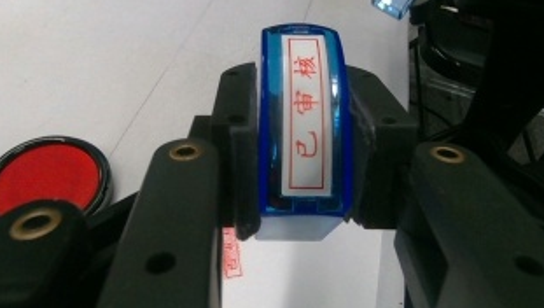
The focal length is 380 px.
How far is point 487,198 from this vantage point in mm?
67

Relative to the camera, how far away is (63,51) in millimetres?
294

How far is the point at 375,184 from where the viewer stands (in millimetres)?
90

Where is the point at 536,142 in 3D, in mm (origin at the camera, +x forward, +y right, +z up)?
(936, 653, 29)

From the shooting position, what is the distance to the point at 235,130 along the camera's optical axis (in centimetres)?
8.5

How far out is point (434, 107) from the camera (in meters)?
1.202

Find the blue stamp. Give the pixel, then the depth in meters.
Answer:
(303, 128), 0.097 meters

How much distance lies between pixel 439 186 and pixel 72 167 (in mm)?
216

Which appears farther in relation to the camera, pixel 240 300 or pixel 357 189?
pixel 240 300

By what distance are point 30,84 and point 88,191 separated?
11.3 cm

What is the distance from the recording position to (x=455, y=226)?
0.061m

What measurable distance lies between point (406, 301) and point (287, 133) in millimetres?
173

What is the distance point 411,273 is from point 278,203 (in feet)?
0.113

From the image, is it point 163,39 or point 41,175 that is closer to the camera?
point 41,175

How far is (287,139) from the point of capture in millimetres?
97

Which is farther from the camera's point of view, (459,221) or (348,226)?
(348,226)

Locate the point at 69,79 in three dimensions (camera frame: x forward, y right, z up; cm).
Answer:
(27.9, -15.2, 5.6)

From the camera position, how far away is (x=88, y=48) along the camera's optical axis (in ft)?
0.987
